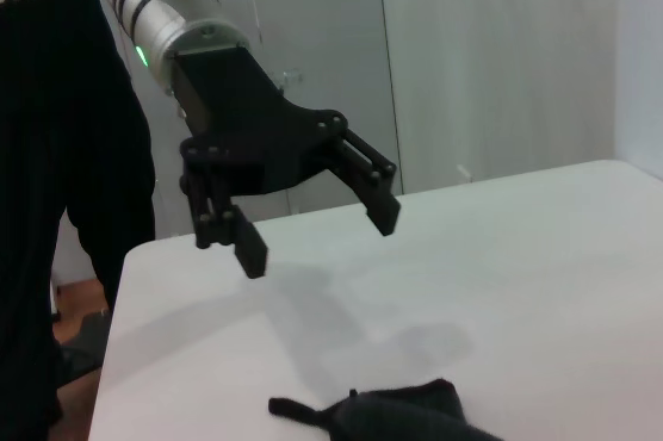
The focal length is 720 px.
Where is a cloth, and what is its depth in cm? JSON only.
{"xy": [425, 411], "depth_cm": 43.2}
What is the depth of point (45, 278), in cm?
133.3
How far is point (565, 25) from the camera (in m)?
1.214
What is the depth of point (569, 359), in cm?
52.1
